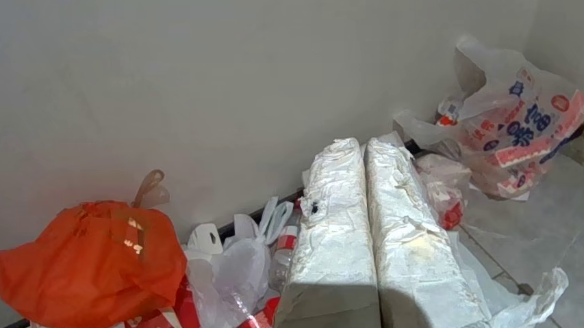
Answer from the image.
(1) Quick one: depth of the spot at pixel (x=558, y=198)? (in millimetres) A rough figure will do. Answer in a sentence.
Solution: Relative to the camera, the spot at pixel (x=558, y=198) sits at a depth of 951 millimetres.
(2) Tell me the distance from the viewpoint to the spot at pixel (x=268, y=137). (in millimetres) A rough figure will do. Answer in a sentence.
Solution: The spot at pixel (x=268, y=137) sits 844 millimetres from the camera.
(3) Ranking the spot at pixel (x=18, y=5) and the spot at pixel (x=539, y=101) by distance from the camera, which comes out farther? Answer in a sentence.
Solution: Between the spot at pixel (x=539, y=101) and the spot at pixel (x=18, y=5), the one that lies farther from the camera is the spot at pixel (x=539, y=101).
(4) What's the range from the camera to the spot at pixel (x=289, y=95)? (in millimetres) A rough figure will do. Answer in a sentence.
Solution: Relative to the camera, the spot at pixel (x=289, y=95) sits at a depth of 804 millimetres.
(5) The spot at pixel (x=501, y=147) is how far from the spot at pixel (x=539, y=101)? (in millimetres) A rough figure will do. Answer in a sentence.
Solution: The spot at pixel (x=539, y=101) and the spot at pixel (x=501, y=147) are 117 millimetres apart.
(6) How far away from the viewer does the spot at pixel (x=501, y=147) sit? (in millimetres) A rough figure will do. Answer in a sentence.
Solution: Along the camera's viewing axis, the spot at pixel (x=501, y=147) is 885 millimetres out.
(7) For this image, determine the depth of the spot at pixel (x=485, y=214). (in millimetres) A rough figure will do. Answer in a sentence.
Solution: The distance from the camera to the spot at pixel (x=485, y=214) is 943 millimetres.
